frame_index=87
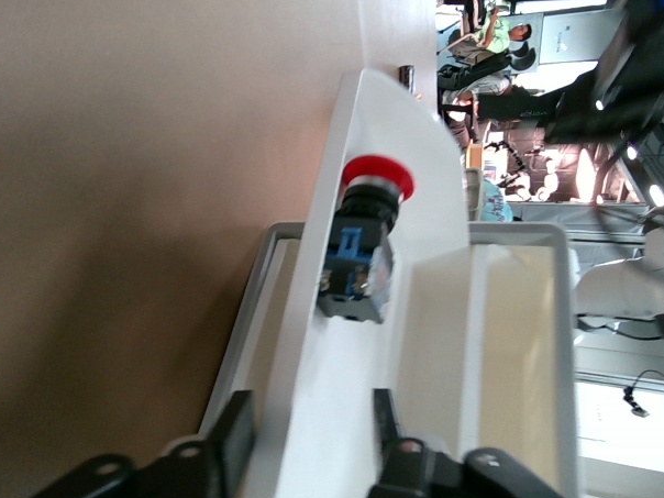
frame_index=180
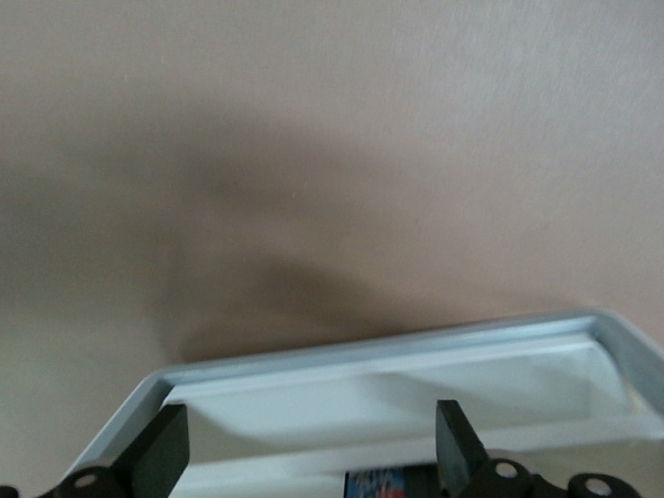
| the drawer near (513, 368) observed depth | 226 mm |
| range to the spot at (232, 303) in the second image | 261 mm |
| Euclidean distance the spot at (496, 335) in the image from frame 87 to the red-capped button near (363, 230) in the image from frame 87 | 217 mm |
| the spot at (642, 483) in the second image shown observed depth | 160 mm |
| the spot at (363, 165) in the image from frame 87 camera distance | 209 mm |
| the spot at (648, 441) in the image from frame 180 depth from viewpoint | 156 mm |
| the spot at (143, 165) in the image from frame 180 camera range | 237 mm |
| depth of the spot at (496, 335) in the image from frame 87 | 348 mm |
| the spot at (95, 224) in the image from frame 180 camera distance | 253 mm |
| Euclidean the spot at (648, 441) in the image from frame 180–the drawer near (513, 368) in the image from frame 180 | 74 mm |
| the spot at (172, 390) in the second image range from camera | 262 mm |
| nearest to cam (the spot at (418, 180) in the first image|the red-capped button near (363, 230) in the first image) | the red-capped button near (363, 230) in the first image |
